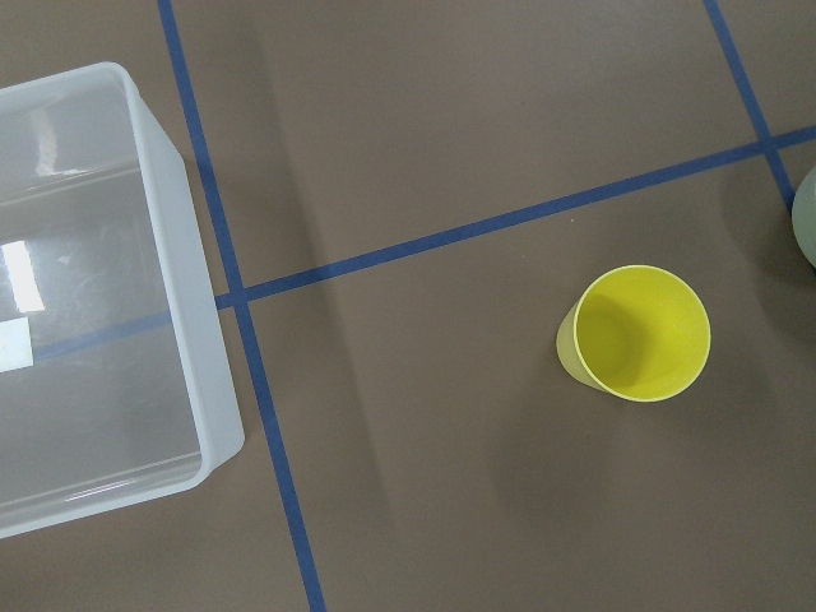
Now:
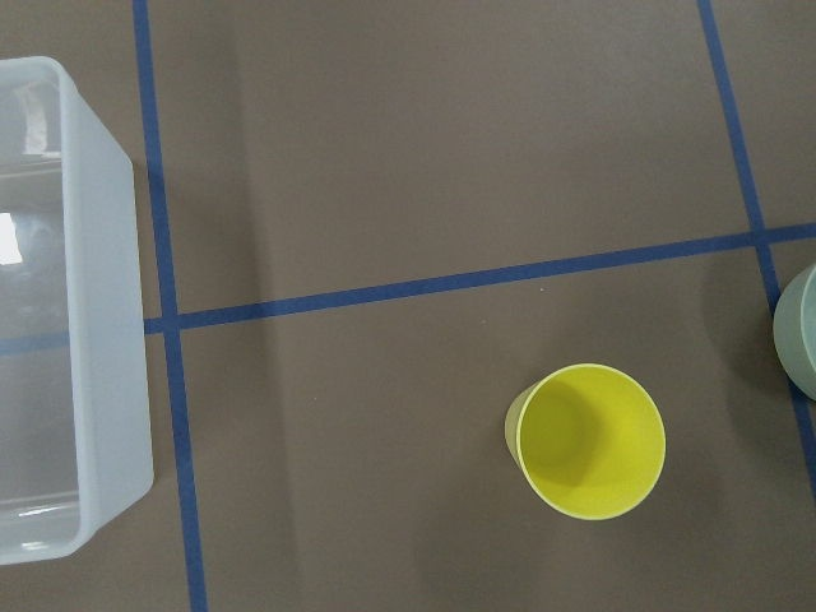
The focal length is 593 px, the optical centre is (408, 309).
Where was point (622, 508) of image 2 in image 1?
[678, 391]
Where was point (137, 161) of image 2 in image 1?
[187, 157]
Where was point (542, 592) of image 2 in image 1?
[613, 494]
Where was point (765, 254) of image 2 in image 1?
[775, 159]
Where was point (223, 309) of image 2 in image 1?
[284, 277]
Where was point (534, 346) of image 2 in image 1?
[572, 272]
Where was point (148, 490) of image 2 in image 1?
[241, 447]
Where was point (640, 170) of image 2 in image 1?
[646, 98]
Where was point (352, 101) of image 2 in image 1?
[372, 75]
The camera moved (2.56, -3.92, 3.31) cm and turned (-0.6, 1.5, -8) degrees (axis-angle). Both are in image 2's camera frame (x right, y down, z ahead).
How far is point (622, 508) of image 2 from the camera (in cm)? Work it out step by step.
Match in image 1: (678, 391)
Lens distortion: small
Without the rotation = (678, 391) rotated by (0.6, -1.5, 8) degrees = (646, 419)
Shift in y = 419 - 508 = -89 px
Pixels from centre = 419 - 309 = 110 px
Depth = (focal length · move down - pixels from centre · move ahead) / shift = (593 · (-3.92) - 110 · 3.31) / (-89) = (-2324.56 - 364.1) / (-89) = -2688.66 / (-89) = 30.2 cm
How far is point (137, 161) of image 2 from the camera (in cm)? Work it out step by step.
Match in image 1: (187, 157)
Lens distortion: small
Without the rotation = (187, 157) rotated by (0.6, -1.5, 8) degrees = (193, 118)
Shift in x = 193 - 137 = 56 px
Pixels from centre = 193 - 408 = -215 px
Depth = (focal length · move right - pixels from centre · move ahead) / shift = (593 · 2.56 - (-215) · 3.31) / 56 = (1518.08 - (-711.65)) / 56 = 2229.73 / 56 = 39.8 cm
